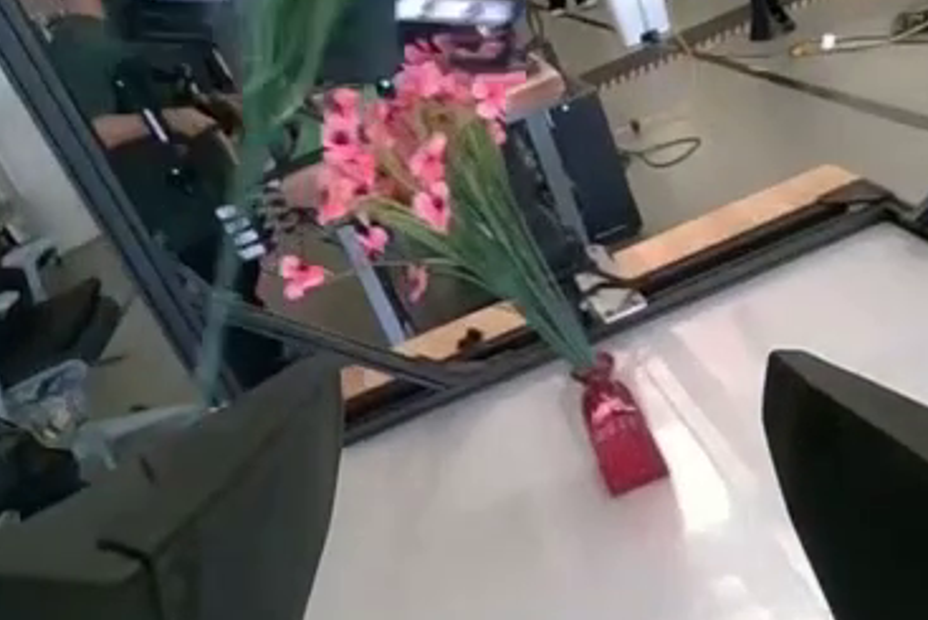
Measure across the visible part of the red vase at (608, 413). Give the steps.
Actual size ≈ 10.0 cm
Edge pixels: (590, 371), (640, 484)
Apparent size = √((640 - 590)² + (484 - 371)²) = 124 px
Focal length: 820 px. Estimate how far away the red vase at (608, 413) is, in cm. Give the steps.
Depth = focal length · actual size / apparent size = 820 · 10.0 / 124 = 66.1 cm
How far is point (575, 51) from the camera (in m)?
5.225
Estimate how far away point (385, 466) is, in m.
0.832
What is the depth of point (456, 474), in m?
0.776
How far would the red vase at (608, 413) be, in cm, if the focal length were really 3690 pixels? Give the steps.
Depth = focal length · actual size / apparent size = 3690 · 10.0 / 124 = 297.6 cm
